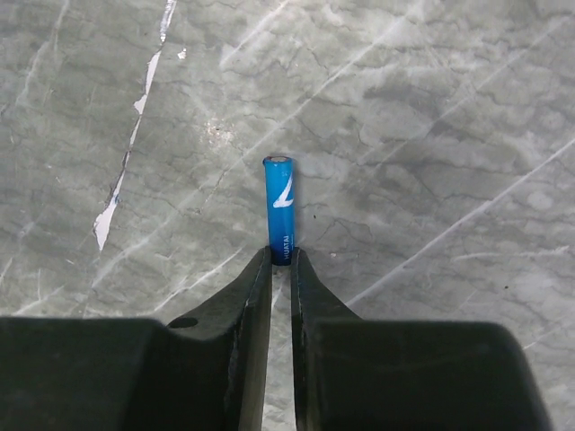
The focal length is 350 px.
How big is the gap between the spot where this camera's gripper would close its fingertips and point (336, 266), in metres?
0.024

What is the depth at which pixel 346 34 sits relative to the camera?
0.387 feet

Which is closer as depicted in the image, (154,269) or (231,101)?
(231,101)

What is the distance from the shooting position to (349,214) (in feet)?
0.470

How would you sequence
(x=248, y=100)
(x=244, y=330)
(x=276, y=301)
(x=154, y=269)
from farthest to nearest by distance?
(x=154, y=269) > (x=248, y=100) > (x=276, y=301) > (x=244, y=330)

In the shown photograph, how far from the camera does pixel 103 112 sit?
13.2 cm

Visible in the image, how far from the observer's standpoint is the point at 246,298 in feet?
0.299

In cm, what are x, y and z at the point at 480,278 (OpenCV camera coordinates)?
(8.1, 2.8, 15.2)

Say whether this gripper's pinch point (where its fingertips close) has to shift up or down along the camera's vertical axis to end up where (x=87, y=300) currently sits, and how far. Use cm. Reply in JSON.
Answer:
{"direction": "down", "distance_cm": 2.3}

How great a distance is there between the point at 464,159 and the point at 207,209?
10.2cm

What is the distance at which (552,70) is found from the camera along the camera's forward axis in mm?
119

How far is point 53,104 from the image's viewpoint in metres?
0.131

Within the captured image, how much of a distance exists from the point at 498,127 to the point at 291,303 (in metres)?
0.100

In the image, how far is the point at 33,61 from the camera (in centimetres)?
12.5

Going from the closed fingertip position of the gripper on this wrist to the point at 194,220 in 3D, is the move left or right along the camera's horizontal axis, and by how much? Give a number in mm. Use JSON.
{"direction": "left", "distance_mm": 36}

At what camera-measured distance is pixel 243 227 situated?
148 millimetres

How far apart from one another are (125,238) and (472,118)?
14.7 cm

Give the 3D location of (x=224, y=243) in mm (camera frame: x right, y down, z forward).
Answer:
(-30, 13, 151)

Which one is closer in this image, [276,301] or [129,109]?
[276,301]

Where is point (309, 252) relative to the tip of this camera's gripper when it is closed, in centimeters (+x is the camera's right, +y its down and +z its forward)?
(1.2, -0.2, 0.2)

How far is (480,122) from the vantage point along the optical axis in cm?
12.7

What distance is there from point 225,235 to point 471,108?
0.106 m

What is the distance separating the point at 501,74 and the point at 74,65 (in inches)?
5.94

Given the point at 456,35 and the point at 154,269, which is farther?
the point at 154,269

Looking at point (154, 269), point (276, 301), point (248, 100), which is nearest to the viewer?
point (276, 301)

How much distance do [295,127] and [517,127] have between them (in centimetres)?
8.1

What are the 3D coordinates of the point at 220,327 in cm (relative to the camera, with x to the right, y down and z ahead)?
(-1.5, 2.3, 7.0)
